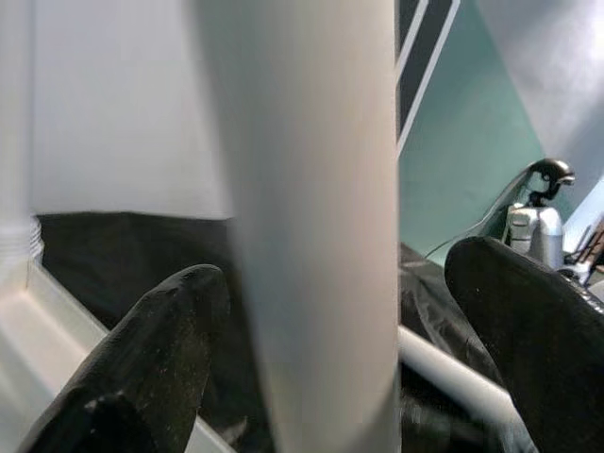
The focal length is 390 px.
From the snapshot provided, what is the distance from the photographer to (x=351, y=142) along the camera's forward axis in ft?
0.229

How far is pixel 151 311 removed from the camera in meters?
0.072

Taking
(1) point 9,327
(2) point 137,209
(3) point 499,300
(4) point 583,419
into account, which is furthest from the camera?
(2) point 137,209

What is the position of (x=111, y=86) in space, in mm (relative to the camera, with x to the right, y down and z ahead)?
(-237, -170, 462)

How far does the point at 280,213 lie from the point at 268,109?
0.76 inches

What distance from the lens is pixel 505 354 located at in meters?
0.077

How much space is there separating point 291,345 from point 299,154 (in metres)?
0.040

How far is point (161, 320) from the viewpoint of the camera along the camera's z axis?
70 millimetres

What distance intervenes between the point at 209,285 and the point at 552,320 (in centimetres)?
6.9

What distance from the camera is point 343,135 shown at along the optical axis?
0.069 m

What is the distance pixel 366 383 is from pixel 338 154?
0.049m

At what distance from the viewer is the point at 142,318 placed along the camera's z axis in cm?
7.1

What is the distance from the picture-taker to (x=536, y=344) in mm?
71

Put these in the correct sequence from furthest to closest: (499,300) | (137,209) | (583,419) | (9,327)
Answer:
(137,209) > (9,327) > (499,300) > (583,419)

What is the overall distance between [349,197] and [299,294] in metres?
0.022

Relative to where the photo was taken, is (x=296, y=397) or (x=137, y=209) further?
(x=137, y=209)

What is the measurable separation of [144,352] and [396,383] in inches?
2.16

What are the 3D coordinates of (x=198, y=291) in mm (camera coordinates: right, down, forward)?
(-23, 14, 82)

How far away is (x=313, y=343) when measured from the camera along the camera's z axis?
8.0cm

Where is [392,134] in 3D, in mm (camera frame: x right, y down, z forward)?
(18, -19, 79)

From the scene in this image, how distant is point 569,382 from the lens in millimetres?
64

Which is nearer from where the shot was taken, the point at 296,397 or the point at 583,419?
the point at 583,419
